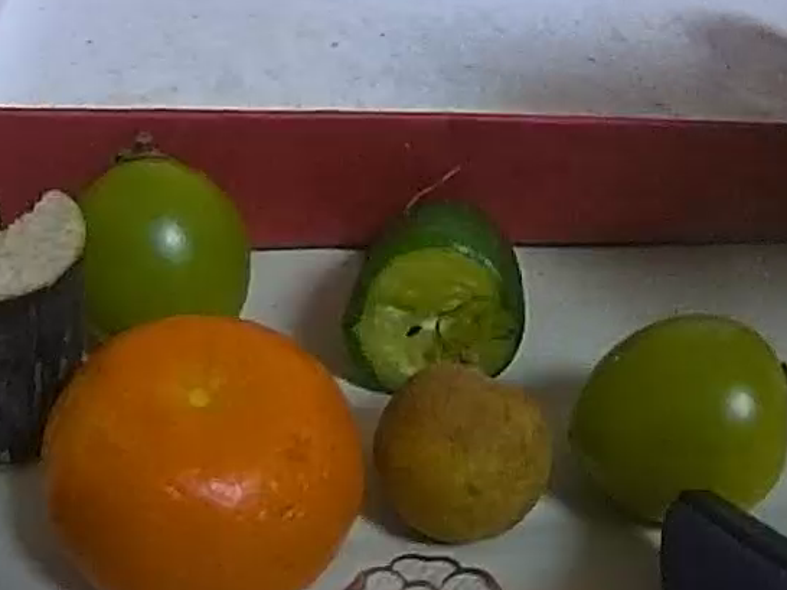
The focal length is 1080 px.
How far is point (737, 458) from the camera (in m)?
0.144
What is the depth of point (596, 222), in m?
0.213
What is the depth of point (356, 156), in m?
0.197
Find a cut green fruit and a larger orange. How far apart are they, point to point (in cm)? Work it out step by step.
Cut green fruit: pixel (438, 289), depth ≈ 17.0 cm
Larger orange: pixel (198, 452), depth ≈ 13.0 cm
Gap in the image plane ≈ 3.9 cm
Depth gap = 17.0 − 13.0 = 4.0 cm
Distance = √(gap in the image plane² + depth gap²) = √(3.9² + 4.0²) = 5.6 cm
